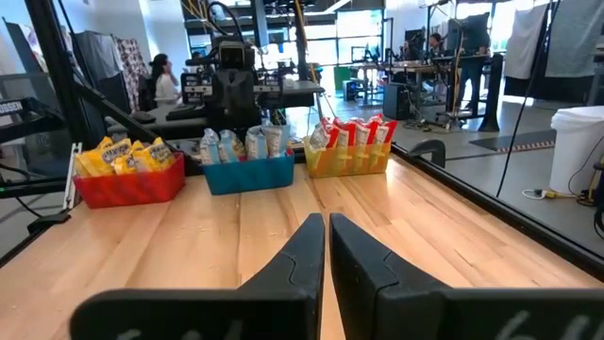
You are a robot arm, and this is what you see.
**Question:** dist the blue tray at (260, 174) to the yellow tray at (341, 161)? Answer in a sentence.
**Answer:** I get 0.171 m.

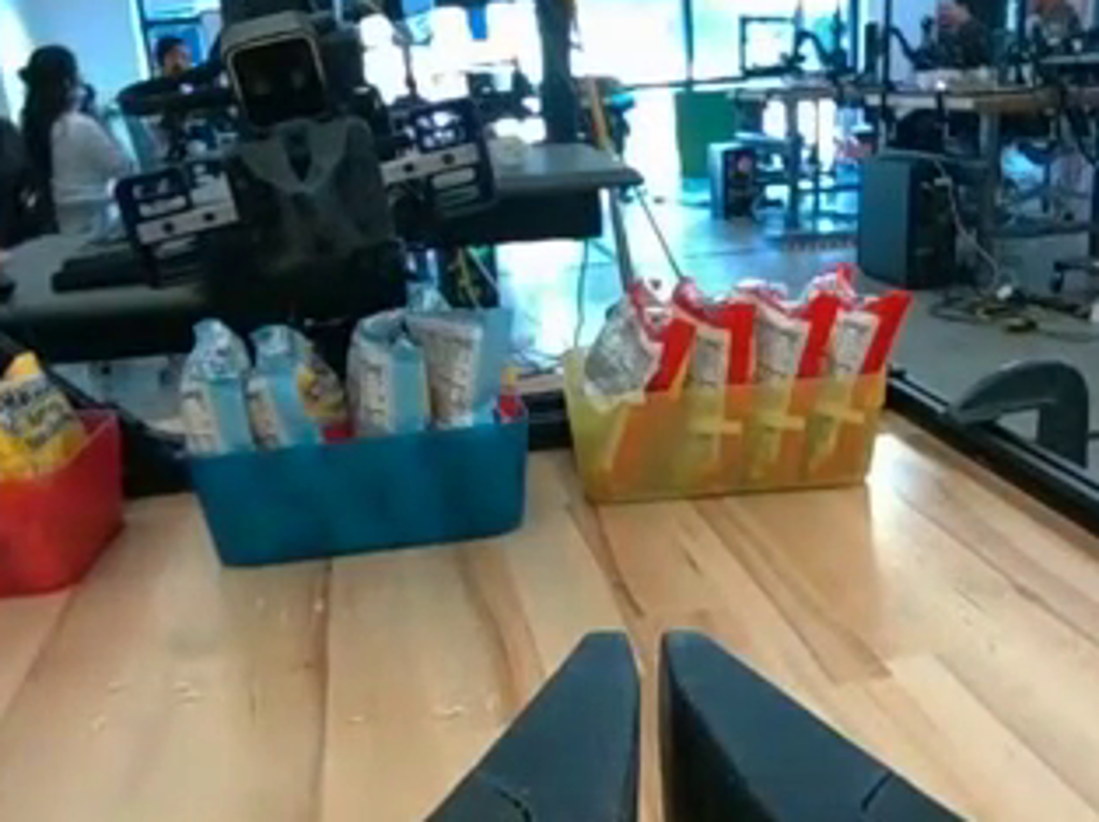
**Question:** dist the blue tray at (421, 487) to the yellow tray at (747, 438)? Answer in a sentence.
**Answer:** I get 0.187 m.

